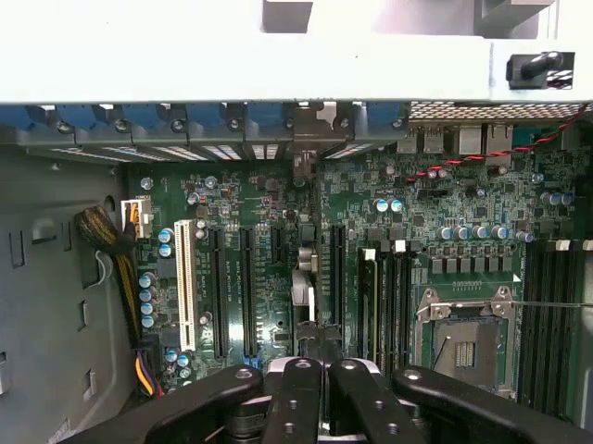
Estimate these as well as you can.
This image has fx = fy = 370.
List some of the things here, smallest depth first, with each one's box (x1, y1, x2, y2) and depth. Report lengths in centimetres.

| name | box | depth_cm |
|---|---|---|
| black cable bundle | [75, 206, 141, 347] | 17.3 |
| green computer motherboard | [128, 143, 589, 414] | 25.4 |

